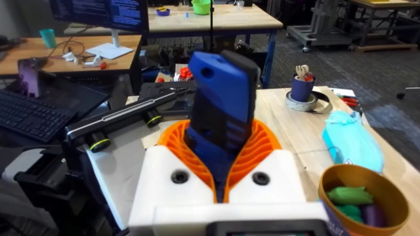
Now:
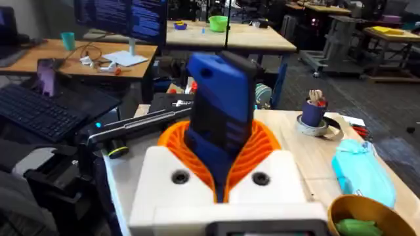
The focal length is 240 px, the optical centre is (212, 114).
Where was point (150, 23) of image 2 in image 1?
[131, 12]
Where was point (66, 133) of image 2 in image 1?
[56, 132]
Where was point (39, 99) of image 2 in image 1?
[25, 101]
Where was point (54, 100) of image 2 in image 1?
[41, 101]
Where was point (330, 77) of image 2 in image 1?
[319, 50]
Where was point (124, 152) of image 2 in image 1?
[106, 145]
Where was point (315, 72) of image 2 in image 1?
[304, 47]
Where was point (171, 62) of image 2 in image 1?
[158, 51]
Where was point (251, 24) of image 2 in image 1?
[235, 4]
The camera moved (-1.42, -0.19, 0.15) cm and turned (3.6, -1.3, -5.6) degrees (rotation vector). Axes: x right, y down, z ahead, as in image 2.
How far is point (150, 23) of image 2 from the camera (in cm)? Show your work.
In image 1: (131, 12)
Lens distortion: small
With the camera's turn undone = (131, 12) rotated by (-3.6, 1.3, 5.6) degrees = (148, 23)
Parallax in x = 148 - 150 = -2 px, too small to triangulate
Depth by eye ≈ 135.7 cm
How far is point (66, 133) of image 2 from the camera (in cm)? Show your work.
In image 1: (56, 132)
Lens distortion: small
With the camera's turn undone = (56, 132) rotated by (-3.6, 1.3, 5.6) degrees = (61, 132)
Parallax in x = 61 - 66 = -5 px, too small to triangulate
Depth by eye ≈ 71.7 cm
